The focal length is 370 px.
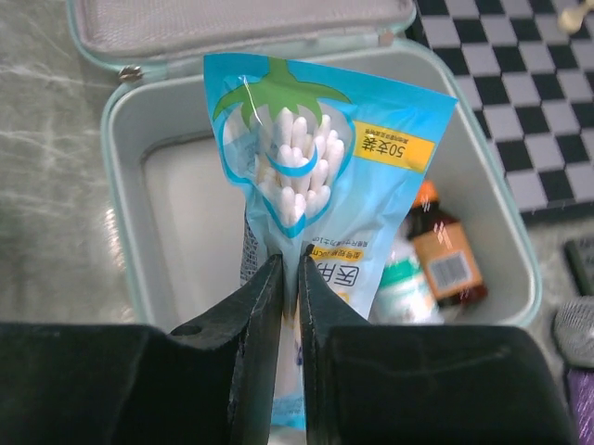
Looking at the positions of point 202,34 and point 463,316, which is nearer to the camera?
point 202,34

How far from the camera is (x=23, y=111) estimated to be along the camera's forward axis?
0.291m

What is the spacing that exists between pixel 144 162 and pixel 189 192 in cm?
4.3

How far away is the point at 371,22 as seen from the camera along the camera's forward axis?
27.0cm

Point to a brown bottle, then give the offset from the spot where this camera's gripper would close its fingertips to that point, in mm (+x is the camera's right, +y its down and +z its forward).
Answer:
(445, 255), offset (112, 8, 125)

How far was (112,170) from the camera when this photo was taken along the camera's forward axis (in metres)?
0.211

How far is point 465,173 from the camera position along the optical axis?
0.280 m

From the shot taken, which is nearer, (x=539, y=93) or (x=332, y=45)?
(x=332, y=45)

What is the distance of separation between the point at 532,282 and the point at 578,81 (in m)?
0.281

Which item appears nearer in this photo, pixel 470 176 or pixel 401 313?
pixel 401 313

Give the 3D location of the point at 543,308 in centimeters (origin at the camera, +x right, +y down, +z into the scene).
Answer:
(22.1, 8.1, 33.4)

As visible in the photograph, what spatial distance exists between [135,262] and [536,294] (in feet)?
0.837

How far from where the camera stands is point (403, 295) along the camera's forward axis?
0.258 meters

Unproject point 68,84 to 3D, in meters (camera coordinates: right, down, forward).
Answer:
(-0.198, -0.114, 0.304)

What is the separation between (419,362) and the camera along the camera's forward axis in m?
0.032

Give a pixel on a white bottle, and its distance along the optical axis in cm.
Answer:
(404,283), 25.9 cm

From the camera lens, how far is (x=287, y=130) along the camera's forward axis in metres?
0.127

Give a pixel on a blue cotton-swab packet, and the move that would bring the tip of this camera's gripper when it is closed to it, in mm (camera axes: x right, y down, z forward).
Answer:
(325,157), offset (13, -42, -11)

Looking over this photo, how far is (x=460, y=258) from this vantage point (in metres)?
0.273

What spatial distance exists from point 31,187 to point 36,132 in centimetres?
4.7
